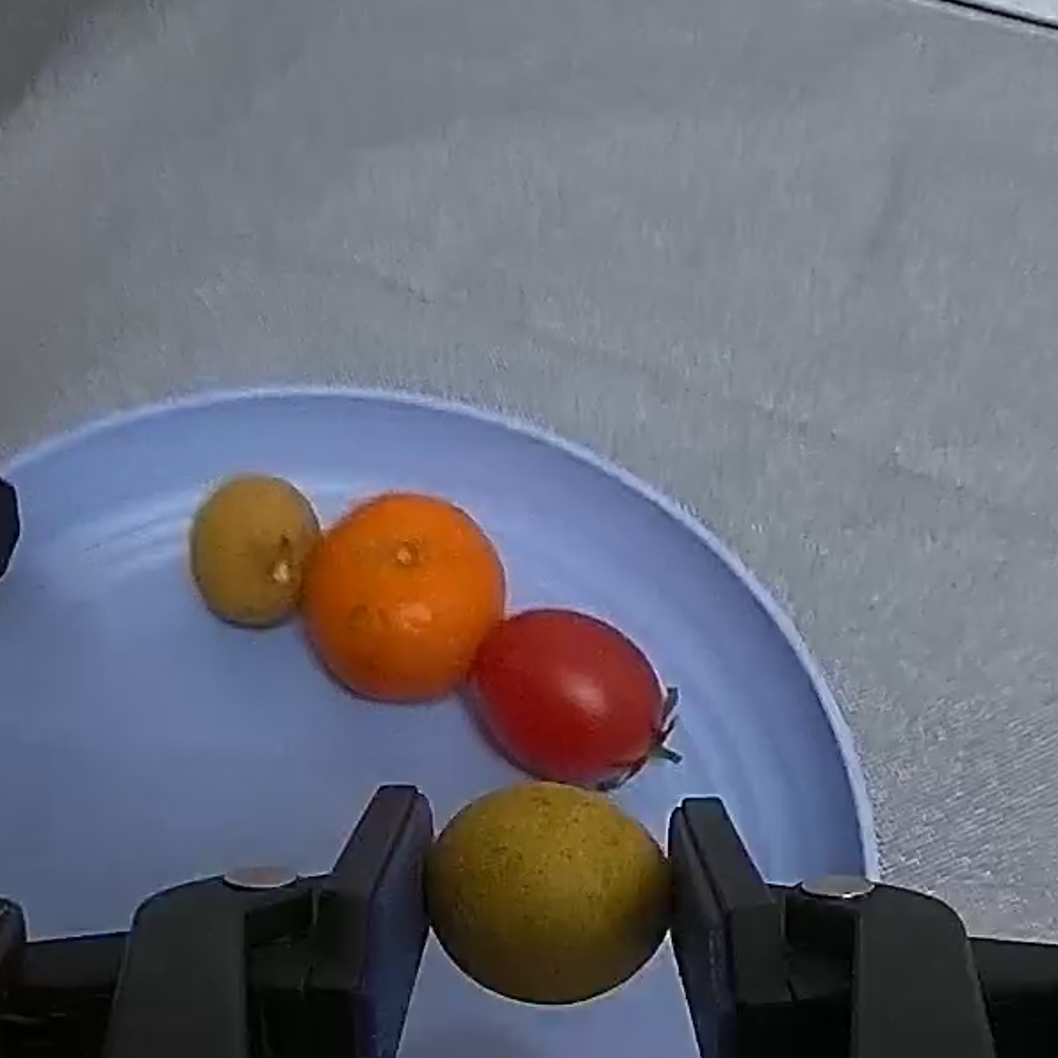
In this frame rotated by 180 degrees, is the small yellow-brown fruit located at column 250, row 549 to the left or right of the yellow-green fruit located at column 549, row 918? right
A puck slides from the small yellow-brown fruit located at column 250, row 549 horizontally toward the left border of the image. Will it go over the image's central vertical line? no
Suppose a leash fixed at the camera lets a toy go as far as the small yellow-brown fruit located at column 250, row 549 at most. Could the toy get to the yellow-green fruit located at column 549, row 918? yes
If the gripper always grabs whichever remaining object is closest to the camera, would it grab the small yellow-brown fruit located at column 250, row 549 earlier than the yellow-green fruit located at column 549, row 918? no
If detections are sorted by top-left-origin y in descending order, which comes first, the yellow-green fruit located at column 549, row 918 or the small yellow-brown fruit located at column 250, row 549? the yellow-green fruit
